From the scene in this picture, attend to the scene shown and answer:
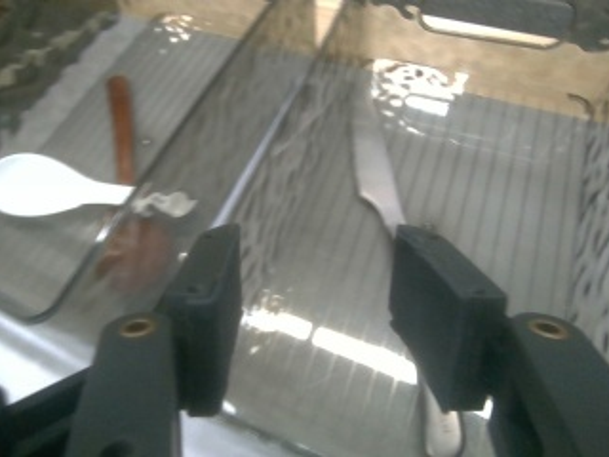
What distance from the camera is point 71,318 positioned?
15.8 centimetres

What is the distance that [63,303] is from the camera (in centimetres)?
15.1

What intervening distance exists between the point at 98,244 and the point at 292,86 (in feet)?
0.594

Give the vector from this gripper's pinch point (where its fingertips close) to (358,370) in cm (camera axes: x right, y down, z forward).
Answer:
(2.4, 6.3, 9.2)

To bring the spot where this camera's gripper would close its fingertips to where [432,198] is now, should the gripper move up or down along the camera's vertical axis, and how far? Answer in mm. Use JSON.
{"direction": "up", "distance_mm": 24}

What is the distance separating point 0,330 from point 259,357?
151 millimetres

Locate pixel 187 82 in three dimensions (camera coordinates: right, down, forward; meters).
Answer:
(-0.088, -0.109, 0.304)

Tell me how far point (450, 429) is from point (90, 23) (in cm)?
35.3

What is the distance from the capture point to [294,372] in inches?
8.10

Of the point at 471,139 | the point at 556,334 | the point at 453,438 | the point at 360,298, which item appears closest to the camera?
the point at 556,334

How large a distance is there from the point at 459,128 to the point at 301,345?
17.0cm

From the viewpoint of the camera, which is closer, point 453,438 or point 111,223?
point 111,223

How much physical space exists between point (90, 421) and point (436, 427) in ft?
0.581

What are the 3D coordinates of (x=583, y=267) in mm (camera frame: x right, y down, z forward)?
(138, 19, 213)

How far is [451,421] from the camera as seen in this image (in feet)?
0.623

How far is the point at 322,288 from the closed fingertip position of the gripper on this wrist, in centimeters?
11.6

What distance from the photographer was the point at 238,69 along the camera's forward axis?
0.702 feet

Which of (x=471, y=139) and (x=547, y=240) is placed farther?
(x=471, y=139)

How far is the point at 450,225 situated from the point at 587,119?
119mm

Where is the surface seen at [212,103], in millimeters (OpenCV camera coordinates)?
(-45, -61, 201)

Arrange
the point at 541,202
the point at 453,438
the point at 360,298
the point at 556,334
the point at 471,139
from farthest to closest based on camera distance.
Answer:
the point at 471,139 → the point at 541,202 → the point at 360,298 → the point at 453,438 → the point at 556,334

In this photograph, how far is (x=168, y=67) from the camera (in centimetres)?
31.3

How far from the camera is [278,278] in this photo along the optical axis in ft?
0.751

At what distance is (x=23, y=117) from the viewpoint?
26.8 centimetres

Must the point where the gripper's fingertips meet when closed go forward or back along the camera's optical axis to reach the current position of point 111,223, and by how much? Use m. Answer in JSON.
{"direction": "forward", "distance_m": 0.050}

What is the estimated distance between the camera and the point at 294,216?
24.6 cm

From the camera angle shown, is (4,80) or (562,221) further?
(4,80)
